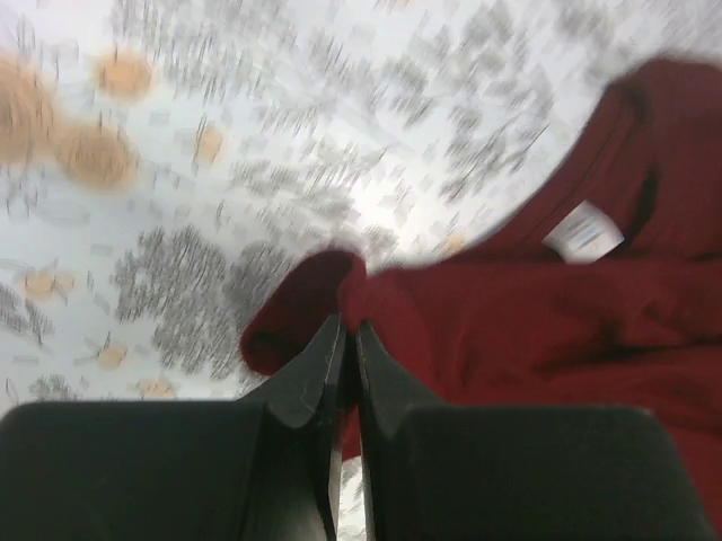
Distance of the point at <580, 156> relative to the cloth located at <508, 304> in centimetres? Answer in a sentence.
Answer:
My estimate is 10.0 centimeters.
How long would a straight line from the point at <492, 237> to the point at <288, 61> be in centimetres? Tell me briefly.
Answer:
approx 14.6 centimeters
distance from camera to the point at <318, 82> in centimetres? Tell me briefly.
Answer:
Depth: 21.9 centimeters.
How far is the cloth located at <508, 304> from where the picture was taken in centimetres? Answer in a sentence.
Answer:
It's about 24.7 centimeters away.
How far is the point at <681, 283> located from the point at <449, 139> in centimetres? Tell me briefly.
Answer:
Estimated: 16.8 centimeters.
Measure the straight-line distance from the point at <318, 82> to the point at <634, 321>. Use centimetres. Answer in a sentence.
Answer:
It comes to 22.3 centimeters.
ok so the point at <492, 237> and the point at <288, 61>, which one is further away from the camera in this shot
Answer in a sentence.
Answer:
The point at <492, 237> is further.
